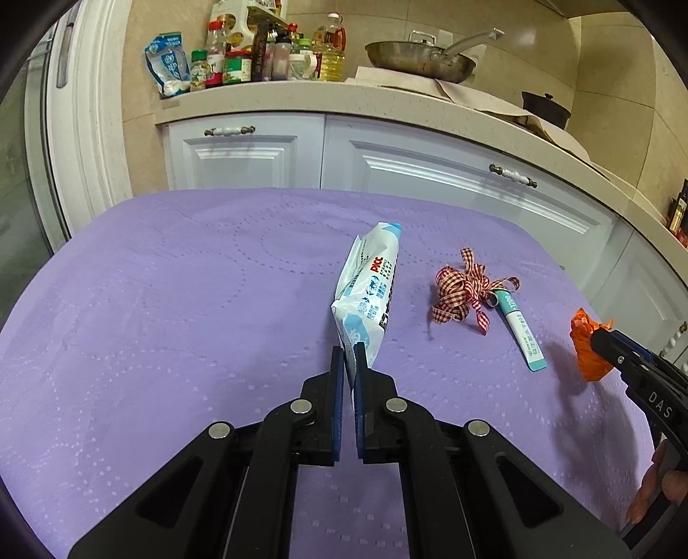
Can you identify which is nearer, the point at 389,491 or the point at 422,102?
the point at 389,491

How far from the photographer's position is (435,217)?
0.353 m

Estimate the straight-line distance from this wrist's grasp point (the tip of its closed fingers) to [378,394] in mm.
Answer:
49

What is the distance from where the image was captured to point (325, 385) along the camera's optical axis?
0.088 metres

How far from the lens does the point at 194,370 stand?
145 mm

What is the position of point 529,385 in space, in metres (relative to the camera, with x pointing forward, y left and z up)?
(0.160, -0.142, -0.075)

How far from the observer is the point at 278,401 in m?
0.141

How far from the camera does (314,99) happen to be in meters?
0.390

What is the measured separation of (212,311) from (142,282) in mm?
95

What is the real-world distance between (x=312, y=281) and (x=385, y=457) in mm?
173

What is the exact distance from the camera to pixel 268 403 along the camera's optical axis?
13.8 centimetres

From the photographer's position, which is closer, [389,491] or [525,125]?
[389,491]

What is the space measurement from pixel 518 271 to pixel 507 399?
0.616 feet

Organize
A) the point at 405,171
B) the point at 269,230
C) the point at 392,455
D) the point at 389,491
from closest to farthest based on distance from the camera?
the point at 392,455 → the point at 389,491 → the point at 269,230 → the point at 405,171

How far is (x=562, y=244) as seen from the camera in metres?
0.513

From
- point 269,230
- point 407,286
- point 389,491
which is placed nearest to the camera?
point 389,491

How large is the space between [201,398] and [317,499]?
8.9cm

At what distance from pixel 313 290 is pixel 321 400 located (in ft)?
0.458

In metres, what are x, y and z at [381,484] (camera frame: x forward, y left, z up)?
(0.109, -0.017, -0.102)

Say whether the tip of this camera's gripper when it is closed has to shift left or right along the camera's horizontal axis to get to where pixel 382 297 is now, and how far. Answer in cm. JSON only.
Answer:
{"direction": "right", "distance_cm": 2.0}

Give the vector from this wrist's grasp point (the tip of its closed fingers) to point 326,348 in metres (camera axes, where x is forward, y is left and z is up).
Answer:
(0.044, 0.014, -0.005)

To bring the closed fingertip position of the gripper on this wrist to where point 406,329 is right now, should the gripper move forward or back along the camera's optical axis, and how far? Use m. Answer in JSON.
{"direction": "forward", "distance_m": 0.064}

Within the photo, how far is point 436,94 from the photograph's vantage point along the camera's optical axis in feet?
1.473

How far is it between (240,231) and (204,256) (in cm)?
5.5

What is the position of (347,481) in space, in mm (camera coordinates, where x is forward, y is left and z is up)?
(110, 0, -99)

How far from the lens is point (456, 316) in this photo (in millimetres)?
206

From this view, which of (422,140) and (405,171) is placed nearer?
(422,140)
